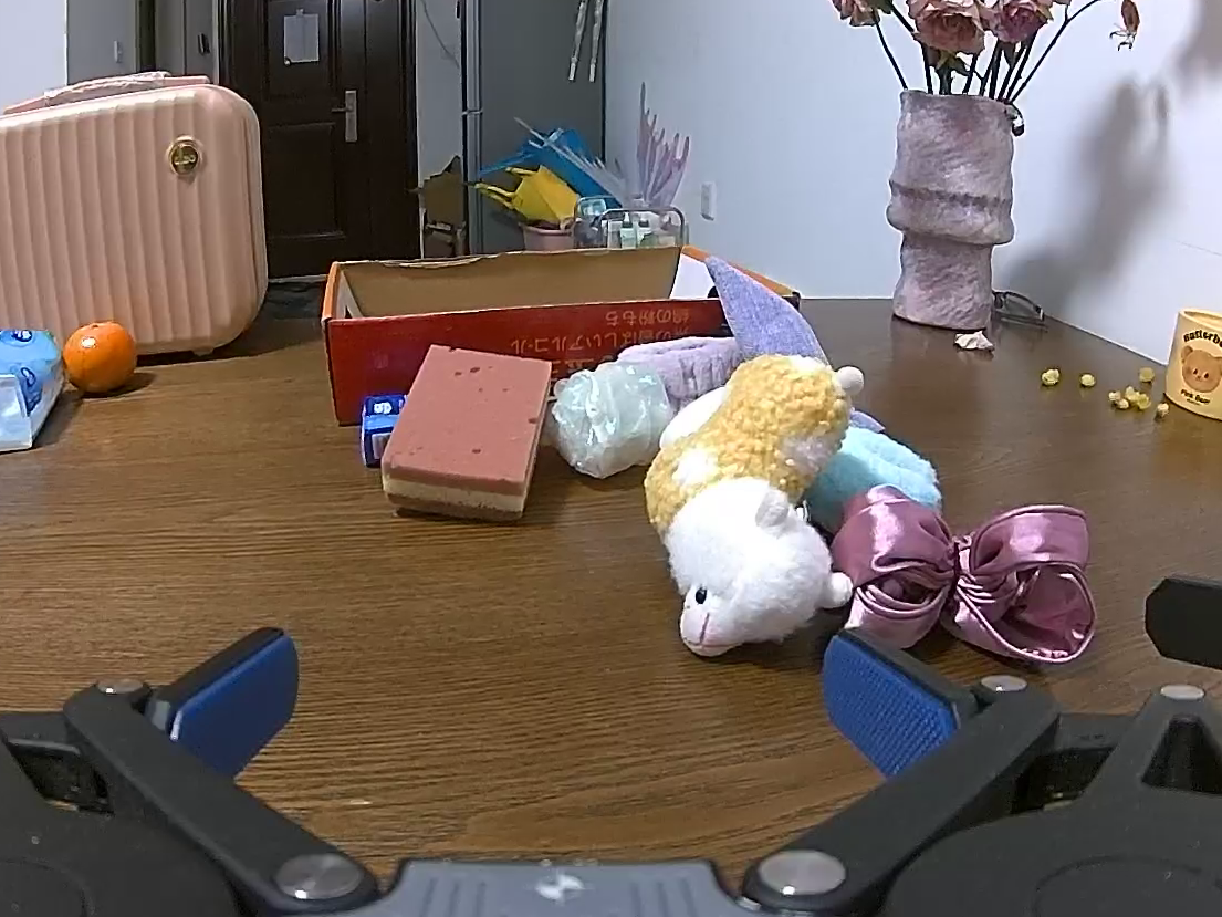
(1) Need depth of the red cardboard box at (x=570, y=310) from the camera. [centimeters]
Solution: 52.8 cm.
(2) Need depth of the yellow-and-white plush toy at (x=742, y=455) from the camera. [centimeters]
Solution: 33.0 cm.
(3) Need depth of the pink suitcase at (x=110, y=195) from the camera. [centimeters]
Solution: 59.9 cm.
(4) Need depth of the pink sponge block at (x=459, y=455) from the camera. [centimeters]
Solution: 39.5 cm.
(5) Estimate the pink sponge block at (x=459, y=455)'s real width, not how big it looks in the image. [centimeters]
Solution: 7.1 cm.
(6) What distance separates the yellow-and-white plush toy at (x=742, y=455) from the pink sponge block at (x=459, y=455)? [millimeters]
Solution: 138 mm.
